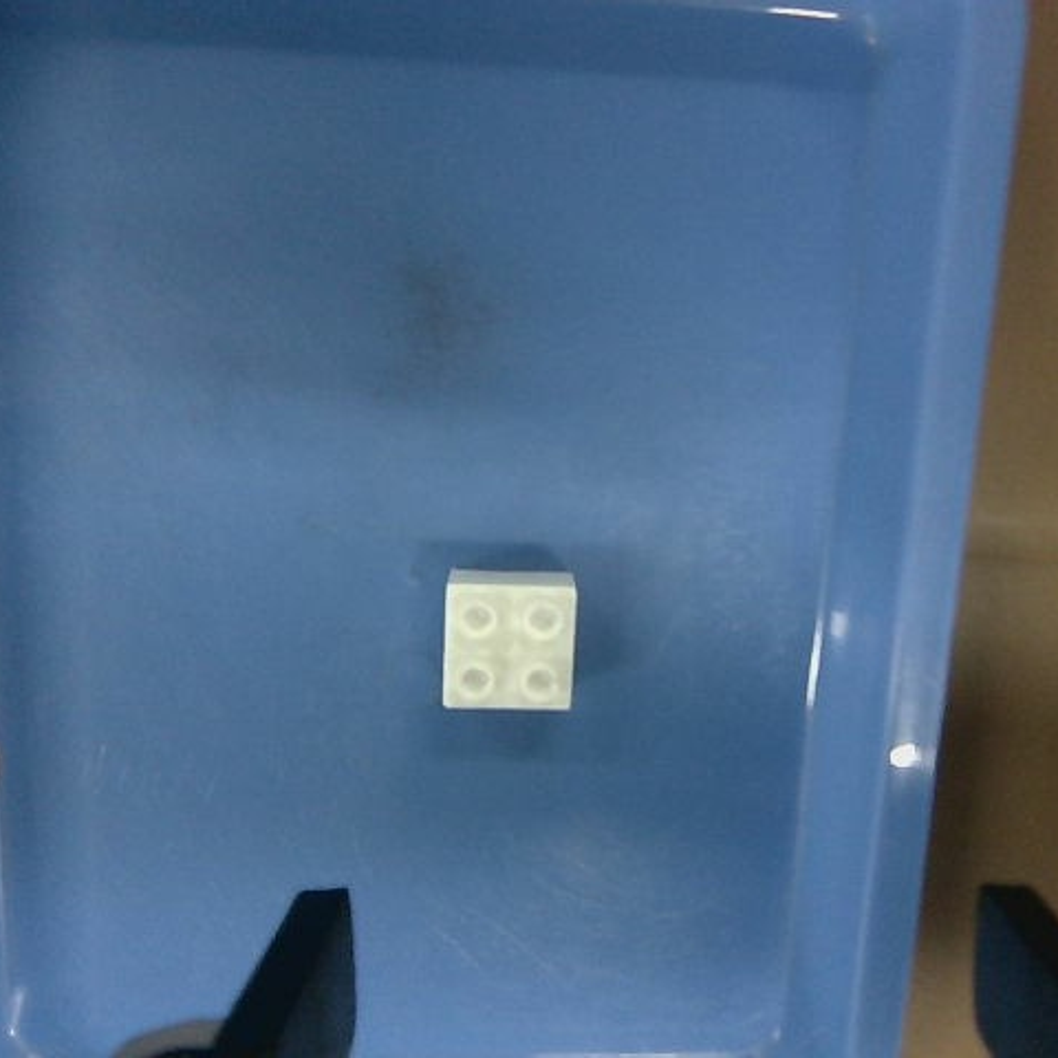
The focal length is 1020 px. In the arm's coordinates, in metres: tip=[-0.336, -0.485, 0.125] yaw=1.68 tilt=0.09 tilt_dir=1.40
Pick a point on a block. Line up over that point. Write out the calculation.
Block: pixel (508, 644)
Going straight down, the gripper lands at: (602, 686)
Gap right in the picture: about -0.025 m
Gap up in the picture: about 0.017 m
Picture right, in the arm's axes = (cos(yaw), sin(yaw)) = (cos(1.68), sin(1.68)) = (-0.109, 0.994)
Picture up, in the arm's axes = (-sin(yaw), cos(yaw)) = (-0.994, -0.109)
Move = gap right * picture right + gap up * picture up = -0.025 * (-0.109, 0.994) + 0.017 * (-0.994, -0.109) = (-0.014, -0.027) m
New position = tip + move = (-0.336, -0.485) + (-0.014, -0.027) = (-0.350, -0.512) m
Distance to move = sqrt((-0.014)^2 + (-0.027)^2) = 0.030 m
Lined up before moving (within 0.02 m)? 0.030 >= 0.02, so no
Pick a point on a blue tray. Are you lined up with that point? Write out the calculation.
Blue tray: pixel (292, 309)
Going straight down, the gripper lands at: (602, 686)
Gap right in the picture: about -0.076 m
Gap up in the picture: about 0.101 m
Picture right, in the arm's axes = (cos(yaw), sin(yaw)) = (cos(1.68), sin(1.68)) = (-0.109, 0.994)
Picture up, in the arm's axes = (-sin(yaw), cos(yaw)) = (-0.994, -0.109)
Move = gap right * picture right + gap up * picture up = -0.076 * (-0.109, 0.994) + 0.101 * (-0.994, -0.109) = (-0.092, -0.087) m
New position = tip + move = (-0.336, -0.485) + (-0.092, -0.087) = (-0.428, -0.572) m
Distance to move = sqrt((-0.092)^2 + (-0.087)^2) = 0.127 m
Lined up (within 0.02 m)? 0.127 >= 0.02, so no
